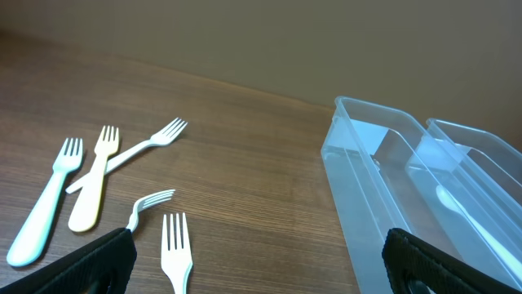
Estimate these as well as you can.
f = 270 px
What's the left/right, up/down, in/out move that gets the jaws onto the white fork near column 28, row 245 in millimetres?
191 mm left, 94 mm down and 87 mm forward in the gripper frame.
Work out how far the gripper fingertips are from the yellow plastic fork near column 84, row 216. Report lengths in millimetres.
229 mm, roughly.
